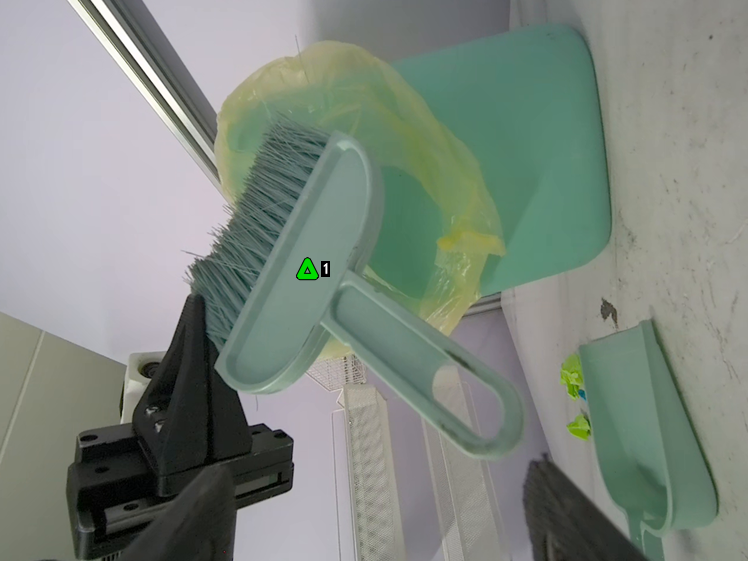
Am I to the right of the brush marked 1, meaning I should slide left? yep
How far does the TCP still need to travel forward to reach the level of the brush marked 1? 94 mm
